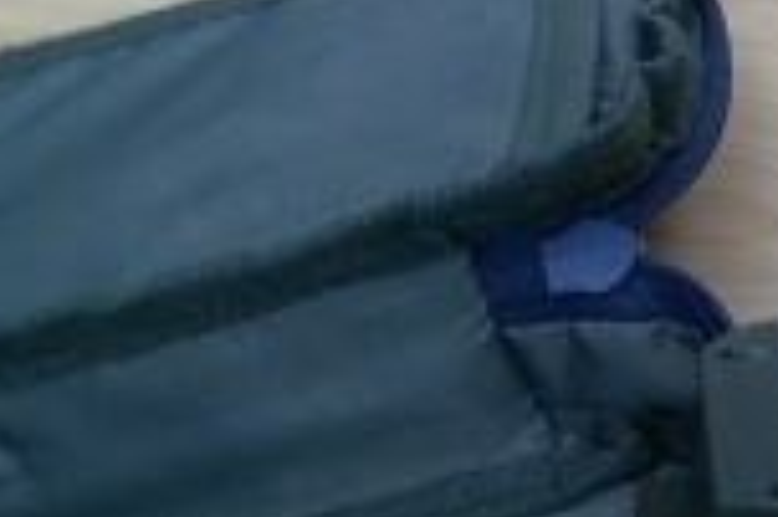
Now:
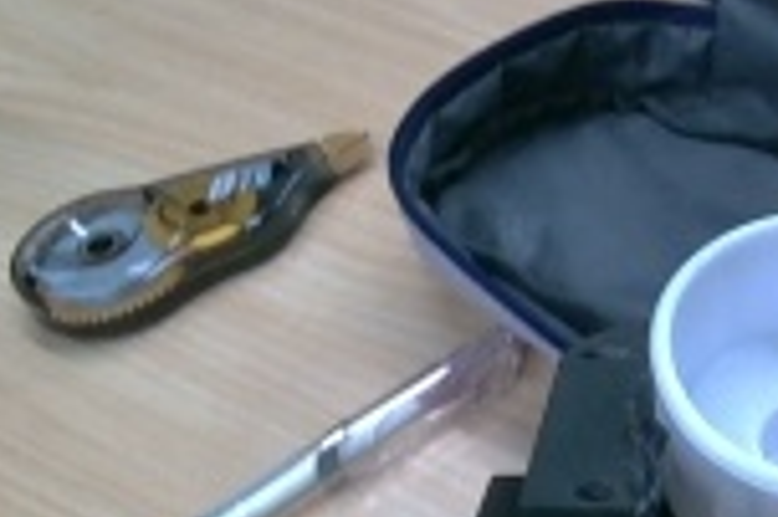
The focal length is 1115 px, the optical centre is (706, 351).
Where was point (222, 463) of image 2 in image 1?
out of view
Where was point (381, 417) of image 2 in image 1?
out of view
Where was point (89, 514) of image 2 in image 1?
out of view
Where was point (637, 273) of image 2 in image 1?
out of view
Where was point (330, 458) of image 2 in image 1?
out of view
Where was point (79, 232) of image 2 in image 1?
out of view
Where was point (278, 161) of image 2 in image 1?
out of view
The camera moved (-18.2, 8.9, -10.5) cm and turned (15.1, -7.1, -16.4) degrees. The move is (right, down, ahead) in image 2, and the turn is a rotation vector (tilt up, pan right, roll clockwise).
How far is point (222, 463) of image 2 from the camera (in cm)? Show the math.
Match in image 1: out of view, so can't triangulate
Depth ≈ 26.4 cm
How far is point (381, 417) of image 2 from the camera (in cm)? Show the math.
Match in image 1: out of view, so can't triangulate
Depth ≈ 26.0 cm
